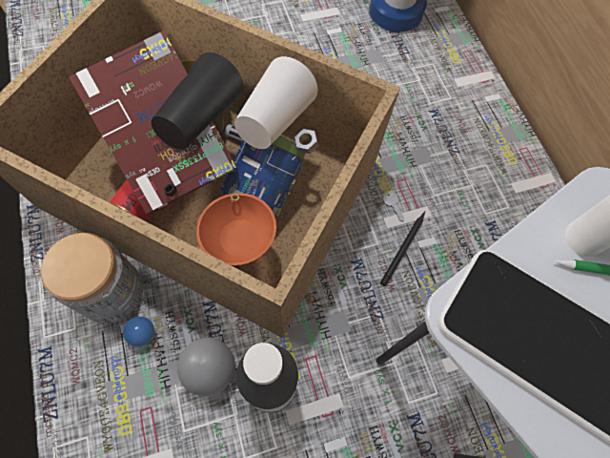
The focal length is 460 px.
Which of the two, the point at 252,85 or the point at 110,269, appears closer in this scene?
the point at 110,269

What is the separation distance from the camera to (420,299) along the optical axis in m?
0.620

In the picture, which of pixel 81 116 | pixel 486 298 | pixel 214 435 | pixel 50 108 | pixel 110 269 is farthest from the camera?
pixel 81 116

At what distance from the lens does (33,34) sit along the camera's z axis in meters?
0.778

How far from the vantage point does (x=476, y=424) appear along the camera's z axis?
0.560m

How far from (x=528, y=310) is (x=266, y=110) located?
1.113 feet

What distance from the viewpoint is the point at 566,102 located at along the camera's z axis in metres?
0.678

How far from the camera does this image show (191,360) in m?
0.515

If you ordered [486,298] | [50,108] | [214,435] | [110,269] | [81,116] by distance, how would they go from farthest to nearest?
[81,116] > [50,108] > [214,435] > [110,269] > [486,298]

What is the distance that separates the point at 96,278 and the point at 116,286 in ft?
0.092

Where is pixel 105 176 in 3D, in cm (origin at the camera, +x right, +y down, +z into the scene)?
(-29.3, -7.8, 67.2)

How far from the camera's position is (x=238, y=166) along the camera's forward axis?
0.585 m

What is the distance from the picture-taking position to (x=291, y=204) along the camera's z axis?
665 mm

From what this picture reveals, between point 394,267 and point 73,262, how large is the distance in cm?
39.6

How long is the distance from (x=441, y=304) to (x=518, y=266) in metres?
0.069

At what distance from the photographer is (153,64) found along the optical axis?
1.742 ft

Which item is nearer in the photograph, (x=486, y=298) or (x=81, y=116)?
(x=486, y=298)

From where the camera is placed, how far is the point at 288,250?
2.090ft

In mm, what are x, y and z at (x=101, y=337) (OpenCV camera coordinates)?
(-259, 138, 584)

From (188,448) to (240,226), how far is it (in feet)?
0.885

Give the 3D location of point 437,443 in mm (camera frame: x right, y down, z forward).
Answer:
(160, 257, 549)

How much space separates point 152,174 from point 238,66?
0.211 m

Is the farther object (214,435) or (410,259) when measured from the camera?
(410,259)
